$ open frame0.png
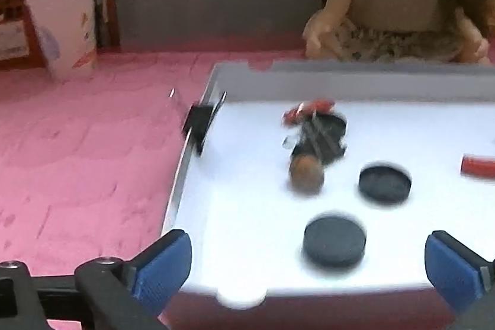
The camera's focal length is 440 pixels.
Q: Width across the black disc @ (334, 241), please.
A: 3.3 centimetres
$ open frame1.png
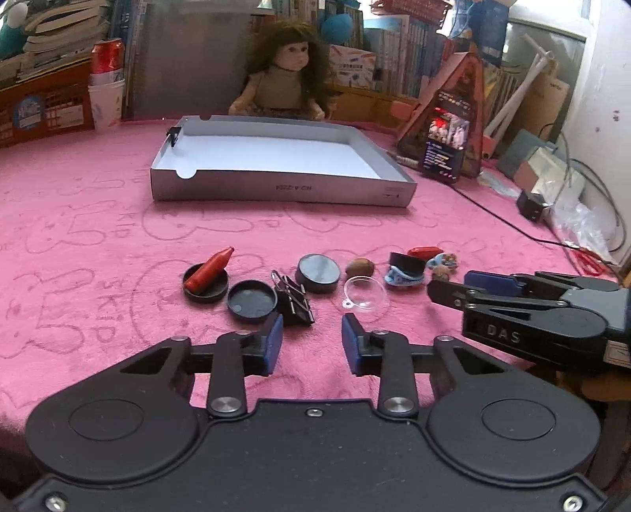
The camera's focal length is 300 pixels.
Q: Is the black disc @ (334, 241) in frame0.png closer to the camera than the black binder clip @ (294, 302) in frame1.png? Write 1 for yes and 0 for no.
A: 0
